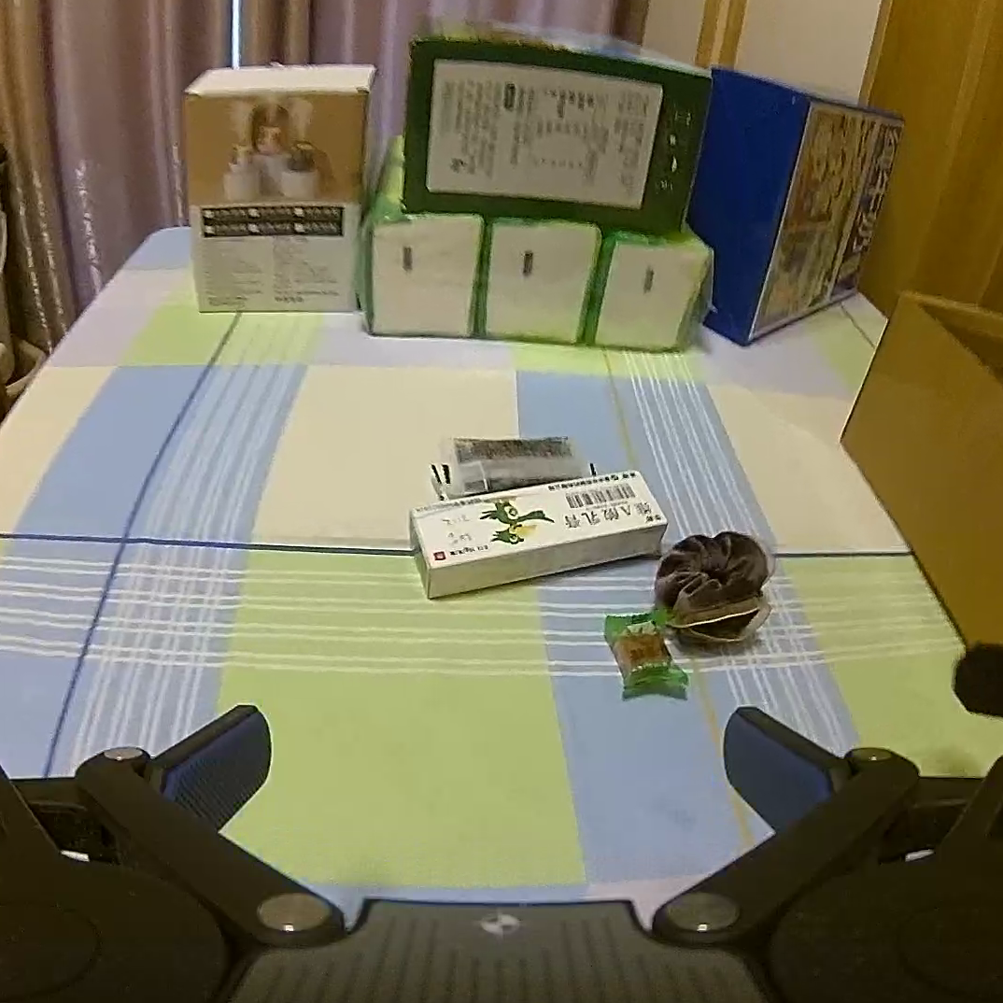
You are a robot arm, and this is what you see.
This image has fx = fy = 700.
What's the minimum gripper opening that fits around the white box at pixel (x=587, y=521)? Answer in centimetres. Digits only. Answer: 4.5
Which of the two, the white box at pixel (x=587, y=521) or the blue carton, is further from the camera? Answer: blue carton
How far off is the cardboard box at pixel (x=275, y=142) from whoever took this picture? Answer in centimetres. Digits only. Answer: 41.7
